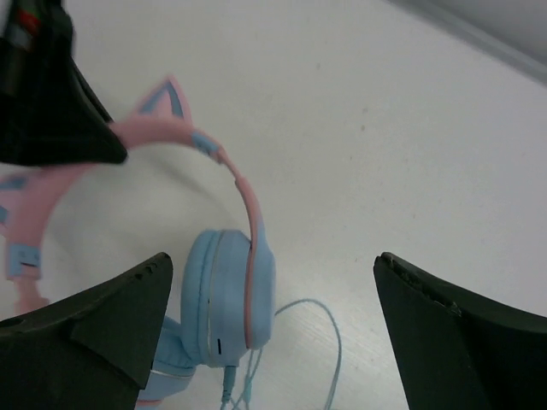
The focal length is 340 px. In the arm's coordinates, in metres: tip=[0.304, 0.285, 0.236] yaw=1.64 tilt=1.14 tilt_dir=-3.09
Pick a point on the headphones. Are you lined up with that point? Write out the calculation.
Headphones: at (228, 282)
Going straight down, the gripper lands at: (263, 290)
Error right in the picture ~ -0.022 m
Error up in the picture ~ -0.007 m (measured parallel to the ground, though from here the point appears above the landing spot)
Picture right, in the arm's axes = (cos(yaw), sin(yaw)) = (cos(1.64), sin(1.64)) = (-0.069, 0.998)
Picture up, in the arm's axes = (-sin(yaw), cos(yaw)) = (-0.998, -0.069)
Move = error right * picture right + error up * picture up = -0.022 * (-0.069, 0.998) + (-0.007) * (-0.998, -0.069) = (0.009, -0.021) m
Target = tip + move = (0.304, 0.285) + (0.009, -0.021) = (0.313, 0.264) m
Length of the move = sqrt(0.009**2 + (-0.021)**2) = 0.023 m
Lined up (within 0.02 m)? 0.023 >= 0.02, so no
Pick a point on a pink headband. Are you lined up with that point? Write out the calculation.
Pink headband: at (31, 194)
Going straight down, the gripper lands at: (263, 290)
Error right in the picture ~ -0.166 m
Error up in the picture ~ 0.058 m
Picture right, in the arm's axes = (cos(yaw), sin(yaw)) = (cos(1.64), sin(1.64)) = (-0.069, 0.998)
Picture up, in the arm's axes = (-sin(yaw), cos(yaw)) = (-0.998, -0.069)
Move = error right * picture right + error up * picture up = -0.166 * (-0.069, 0.998) + 0.058 * (-0.998, -0.069) = (-0.046, -0.170) m
Target = tip + move = (0.304, 0.285) + (-0.046, -0.170) = (0.258, 0.115) m
Length of the move = sqrt((-0.046)**2 + (-0.170)**2) = 0.176 m
Lined up (within 0.02 m)? 0.176 >= 0.02, so no
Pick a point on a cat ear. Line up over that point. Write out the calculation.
Cat ear: at (166, 100)
Going straight down, the gripper lands at: (263, 290)
Error right in the picture ~ -0.077 m
Error up in the picture ~ 0.134 m
Picture right, in the arm's axes = (cos(yaw), sin(yaw)) = (cos(1.64), sin(1.64)) = (-0.069, 0.998)
Picture up, in the arm's axes = (-sin(yaw), cos(yaw)) = (-0.998, -0.069)
Move = error right * picture right + error up * picture up = -0.077 * (-0.069, 0.998) + 0.134 * (-0.998, -0.069) = (-0.128, -0.086) m
Target = tip + move = (0.304, 0.285) + (-0.128, -0.086) = (0.176, 0.199) m
Length of the move = sqrt((-0.128)**2 + (-0.086)**2) = 0.154 m
Lined up before moving (within 0.02 m)? 0.154 >= 0.02, so no
